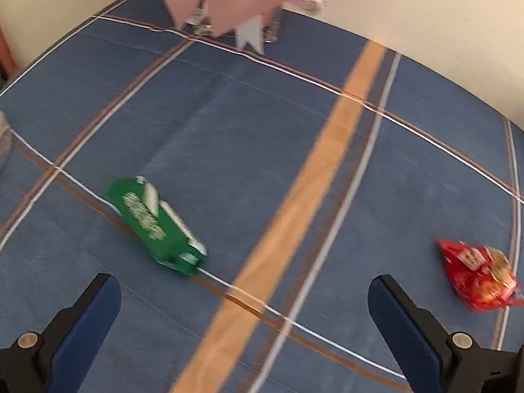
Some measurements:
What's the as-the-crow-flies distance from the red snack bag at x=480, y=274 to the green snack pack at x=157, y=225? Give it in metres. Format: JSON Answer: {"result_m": 0.230}
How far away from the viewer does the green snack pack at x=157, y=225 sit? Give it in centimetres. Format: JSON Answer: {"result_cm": 17.5}
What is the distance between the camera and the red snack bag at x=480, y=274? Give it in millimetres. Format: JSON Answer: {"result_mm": 162}
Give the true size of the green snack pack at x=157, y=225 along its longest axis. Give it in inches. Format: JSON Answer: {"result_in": 3.3}
